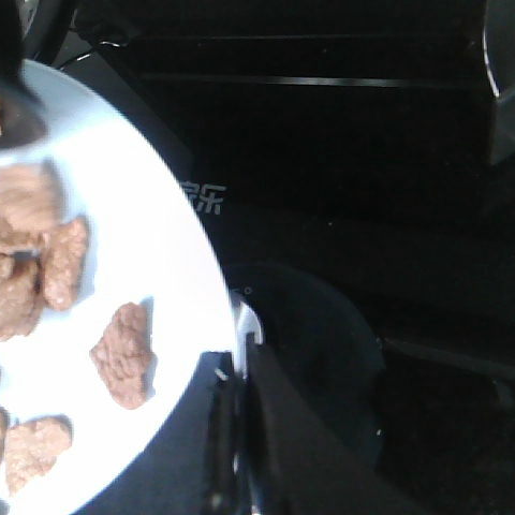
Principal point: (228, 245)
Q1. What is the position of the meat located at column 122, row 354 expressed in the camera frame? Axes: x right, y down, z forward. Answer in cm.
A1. (-2.6, 2.7, 13.1)

